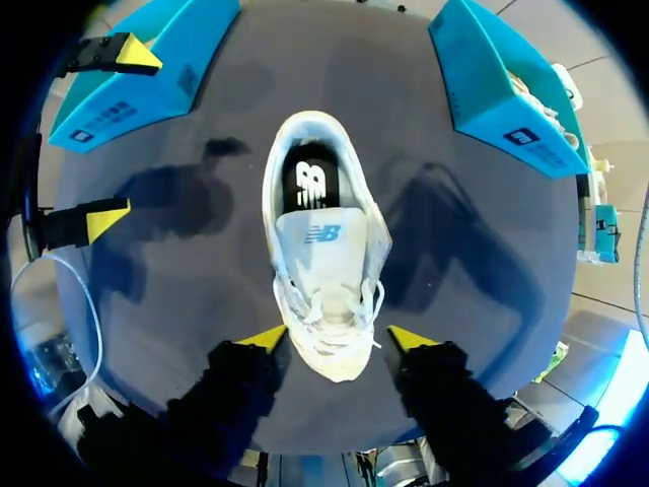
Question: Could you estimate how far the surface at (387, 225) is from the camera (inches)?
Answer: 10.5 inches, roughly.

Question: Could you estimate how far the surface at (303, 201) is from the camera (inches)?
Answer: 8.2 inches, roughly.

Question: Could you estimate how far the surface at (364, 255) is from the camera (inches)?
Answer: 6.8 inches, roughly.

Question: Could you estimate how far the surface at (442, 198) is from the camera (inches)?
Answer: 10.8 inches, roughly.

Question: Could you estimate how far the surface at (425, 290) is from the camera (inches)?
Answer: 11.2 inches, roughly.

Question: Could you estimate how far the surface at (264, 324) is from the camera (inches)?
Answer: 10.1 inches, roughly.

